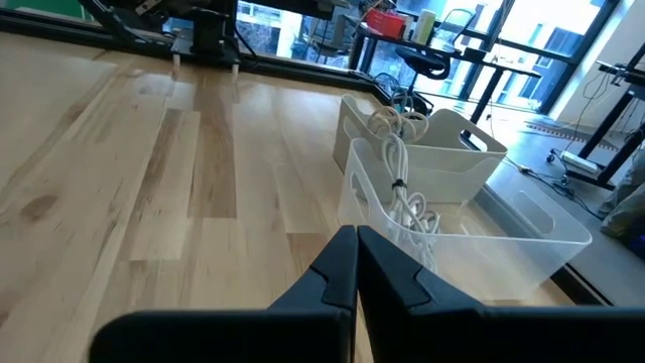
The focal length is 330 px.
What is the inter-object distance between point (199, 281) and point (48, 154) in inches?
8.48

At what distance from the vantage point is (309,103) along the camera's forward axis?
24.05 inches

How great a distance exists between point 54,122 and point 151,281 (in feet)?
0.851

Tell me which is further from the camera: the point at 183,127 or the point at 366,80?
the point at 366,80

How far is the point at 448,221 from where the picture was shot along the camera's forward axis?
387mm

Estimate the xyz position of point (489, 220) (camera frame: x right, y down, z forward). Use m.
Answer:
(0.202, 0.049, 0.410)

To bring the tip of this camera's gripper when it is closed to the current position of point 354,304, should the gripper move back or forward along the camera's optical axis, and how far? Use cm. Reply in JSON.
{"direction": "back", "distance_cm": 4.6}

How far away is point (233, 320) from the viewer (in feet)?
0.113

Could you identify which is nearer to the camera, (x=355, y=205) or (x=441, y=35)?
(x=355, y=205)

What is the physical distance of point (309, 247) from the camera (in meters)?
0.300

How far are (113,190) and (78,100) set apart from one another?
0.200m

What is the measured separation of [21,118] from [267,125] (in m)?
0.279

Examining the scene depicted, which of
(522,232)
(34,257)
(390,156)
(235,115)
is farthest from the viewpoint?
(235,115)

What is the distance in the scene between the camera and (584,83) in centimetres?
401.5

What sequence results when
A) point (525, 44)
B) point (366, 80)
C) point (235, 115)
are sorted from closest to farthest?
point (235, 115), point (366, 80), point (525, 44)

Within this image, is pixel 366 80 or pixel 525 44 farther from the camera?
pixel 525 44

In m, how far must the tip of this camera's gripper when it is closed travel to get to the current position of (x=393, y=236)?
0.123

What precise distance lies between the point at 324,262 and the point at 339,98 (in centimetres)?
63.0

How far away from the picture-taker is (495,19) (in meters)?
3.994

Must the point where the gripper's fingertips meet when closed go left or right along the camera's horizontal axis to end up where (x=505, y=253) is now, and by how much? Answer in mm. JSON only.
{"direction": "right", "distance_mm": 126}

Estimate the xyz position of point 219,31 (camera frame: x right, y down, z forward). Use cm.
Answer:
(-21.0, -28.5, 61.7)

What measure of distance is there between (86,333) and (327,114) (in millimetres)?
466

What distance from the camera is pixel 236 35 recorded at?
2.386 feet

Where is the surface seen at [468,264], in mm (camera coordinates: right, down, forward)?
(109, 65, 254)

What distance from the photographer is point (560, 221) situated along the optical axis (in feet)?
1.003

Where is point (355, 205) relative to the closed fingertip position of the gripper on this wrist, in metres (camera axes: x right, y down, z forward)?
(0.013, 0.003, 0.189)

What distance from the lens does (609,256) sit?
2035 mm
